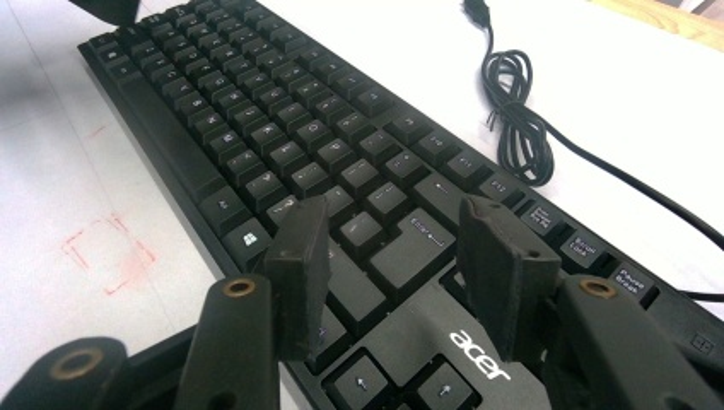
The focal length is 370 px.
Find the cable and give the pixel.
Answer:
(513, 128)

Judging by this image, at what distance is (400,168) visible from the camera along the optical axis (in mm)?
173

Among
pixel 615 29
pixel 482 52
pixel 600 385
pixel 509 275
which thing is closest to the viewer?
pixel 600 385

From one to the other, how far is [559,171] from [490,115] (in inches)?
2.01

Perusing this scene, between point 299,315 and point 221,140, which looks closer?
point 299,315

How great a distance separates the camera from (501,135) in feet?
0.71

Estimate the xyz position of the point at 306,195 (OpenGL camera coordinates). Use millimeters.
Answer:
(-25, 4, -168)

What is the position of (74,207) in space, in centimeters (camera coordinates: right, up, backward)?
(-14.9, -0.2, -19.2)

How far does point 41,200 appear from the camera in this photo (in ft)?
0.64

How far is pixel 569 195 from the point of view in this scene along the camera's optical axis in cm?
19.3

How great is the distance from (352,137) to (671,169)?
0.583 feet

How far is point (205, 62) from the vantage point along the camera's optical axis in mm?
234

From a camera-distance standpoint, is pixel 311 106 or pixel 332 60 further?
pixel 332 60

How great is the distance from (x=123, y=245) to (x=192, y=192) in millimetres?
43

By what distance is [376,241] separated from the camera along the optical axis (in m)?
0.15

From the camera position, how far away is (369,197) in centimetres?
16.3

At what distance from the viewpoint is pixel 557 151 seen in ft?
0.69

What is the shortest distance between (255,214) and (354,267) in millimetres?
54
